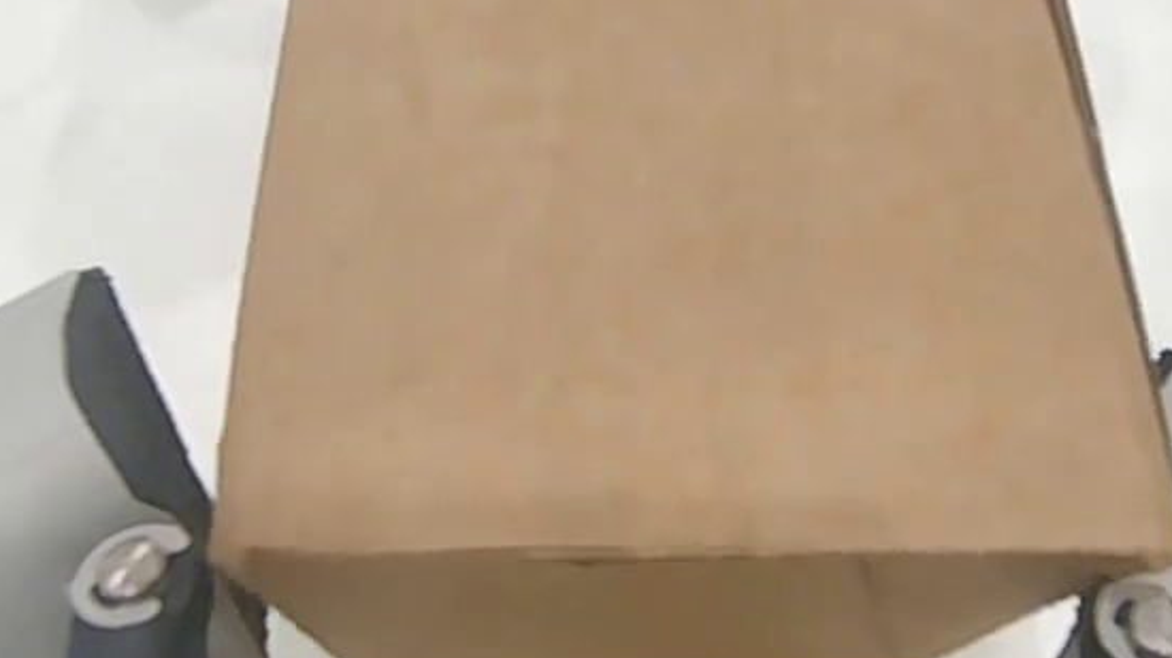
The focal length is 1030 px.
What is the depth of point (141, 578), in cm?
7.9
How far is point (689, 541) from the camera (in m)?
0.078
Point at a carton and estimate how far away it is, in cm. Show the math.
Position in the image: (659, 252)
Edges: (248, 265), (1140, 311)
Apparent size = √((1140 - 248)² + (311 - 265)²) = 893 px
Actual size ≈ 8.0 cm
Depth = focal length × actual size / apparent size = 1030 × 8.0 / 893 = 9.2 cm
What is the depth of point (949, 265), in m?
0.091
